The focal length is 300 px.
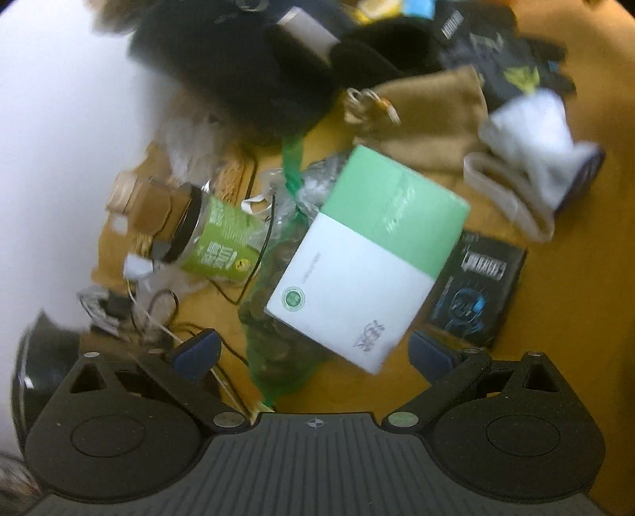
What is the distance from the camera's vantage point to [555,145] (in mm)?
137

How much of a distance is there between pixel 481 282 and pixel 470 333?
0.033 m

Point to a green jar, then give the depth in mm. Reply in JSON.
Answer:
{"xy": [222, 238], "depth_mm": 309}

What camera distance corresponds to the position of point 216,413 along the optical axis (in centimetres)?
6.1

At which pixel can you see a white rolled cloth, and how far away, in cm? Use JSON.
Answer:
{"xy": [532, 135], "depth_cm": 14.5}

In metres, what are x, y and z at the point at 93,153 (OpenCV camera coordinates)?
(-0.511, -0.255, 0.501)

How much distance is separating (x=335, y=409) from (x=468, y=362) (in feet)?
0.582

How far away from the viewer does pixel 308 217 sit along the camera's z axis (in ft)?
0.926

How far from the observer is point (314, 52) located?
10.00 inches

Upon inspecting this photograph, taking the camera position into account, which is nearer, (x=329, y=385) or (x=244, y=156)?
(x=329, y=385)

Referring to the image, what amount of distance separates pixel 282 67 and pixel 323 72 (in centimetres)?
4.8

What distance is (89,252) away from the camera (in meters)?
0.613

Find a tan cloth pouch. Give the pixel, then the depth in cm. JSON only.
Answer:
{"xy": [429, 119], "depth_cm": 20.6}

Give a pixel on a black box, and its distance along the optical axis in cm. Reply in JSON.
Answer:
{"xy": [472, 290], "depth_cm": 16.7}

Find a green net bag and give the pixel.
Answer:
(278,357)

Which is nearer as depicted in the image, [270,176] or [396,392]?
[396,392]

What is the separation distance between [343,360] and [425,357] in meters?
0.141

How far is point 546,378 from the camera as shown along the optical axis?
6.6cm

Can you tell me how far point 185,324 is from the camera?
438 mm

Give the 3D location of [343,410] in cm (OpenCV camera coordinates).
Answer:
(2.4, 12.3, 22.5)

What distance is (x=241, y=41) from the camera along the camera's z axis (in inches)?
9.83

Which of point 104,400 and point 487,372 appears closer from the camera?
point 104,400
